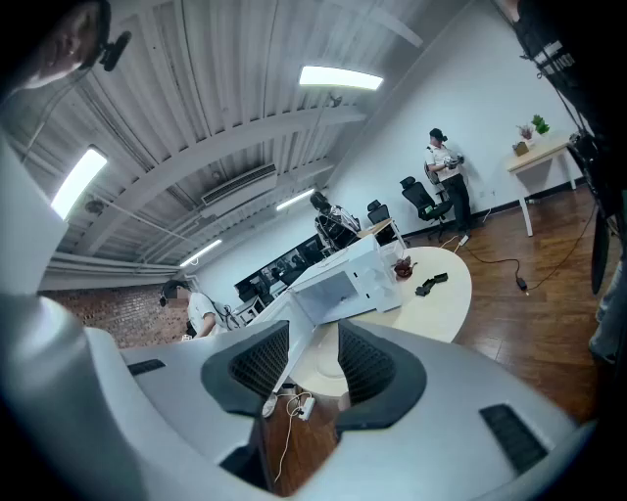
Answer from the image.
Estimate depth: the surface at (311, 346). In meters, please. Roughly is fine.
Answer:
That's 0.58 meters.
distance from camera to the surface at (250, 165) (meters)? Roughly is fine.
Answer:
The depth is 2.48 meters.
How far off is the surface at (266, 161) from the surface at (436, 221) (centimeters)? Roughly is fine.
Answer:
Roughly 352 centimeters.
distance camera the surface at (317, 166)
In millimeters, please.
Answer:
Roughly 3645 millimeters from the viewpoint.
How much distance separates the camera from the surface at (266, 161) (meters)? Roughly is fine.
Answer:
The depth is 2.66 meters.
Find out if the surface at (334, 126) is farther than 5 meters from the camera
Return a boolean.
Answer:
false
